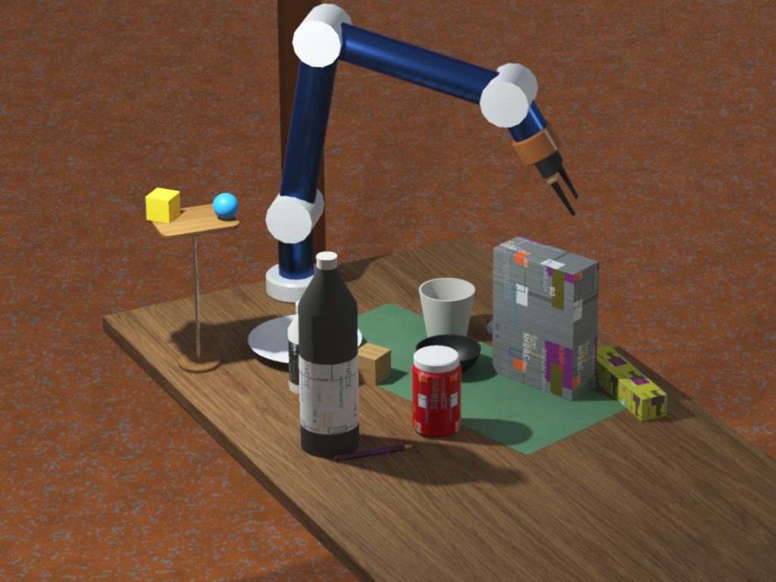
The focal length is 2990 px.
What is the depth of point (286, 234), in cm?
492.4
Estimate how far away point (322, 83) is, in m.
4.818
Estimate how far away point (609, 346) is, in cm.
472.3
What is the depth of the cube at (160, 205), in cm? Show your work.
Physical size ~ 5.2 cm
Opposite edges: (146, 205), (179, 205)
Size in pixels = 179 - 146 = 33 px
Depth = focal length * physical size / size in pixels = 2990 * 5.2 / 33 = 471.2 cm
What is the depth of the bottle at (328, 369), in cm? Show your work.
Physical size ~ 31.9 cm
Opposite edges: (326, 251), (330, 458)
Size in pixels = sqrt((330 - 326)**2 + (458 - 251)**2) = 207 px
Depth = focal length * physical size / size in pixels = 2990 * 31.9 / 207 = 460.8 cm
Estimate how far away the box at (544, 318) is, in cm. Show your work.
Physical size ~ 22.8 cm
Opposite edges: (543, 389), (546, 245)
Size in pixels = sqrt((546 - 543)**2 + (389 - 245)**2) = 144 px
Depth = focal length * physical size / size in pixels = 2990 * 22.8 / 144 = 473.4 cm
